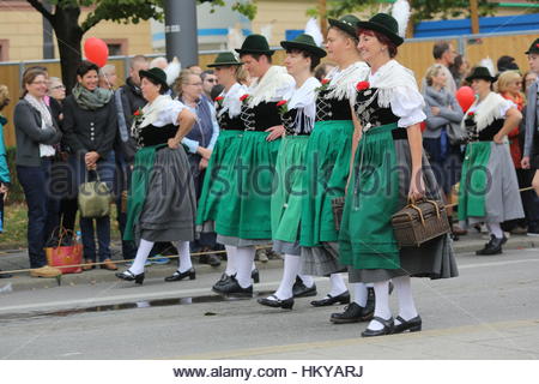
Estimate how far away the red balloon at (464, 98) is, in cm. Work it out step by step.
Endpoints: (460, 87), (470, 107)
Actual size ≈ 27.8 cm
Size in pixels = √((470 - 460)² + (107 - 87)²) = 22 px
Focal length ≈ 1220 px
Distance from the camera = focal length × actual size / size in pixels = 1220 × 27.8 / 22 = 1541.6 cm
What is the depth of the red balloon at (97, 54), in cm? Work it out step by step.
Endpoints: (98, 38), (98, 67)
Actual size ≈ 33.1 cm
Size in pixels = 67 - 38 = 29 px
Distance from the camera = focal length × actual size / size in pixels = 1220 × 33.1 / 29 = 1392.5 cm
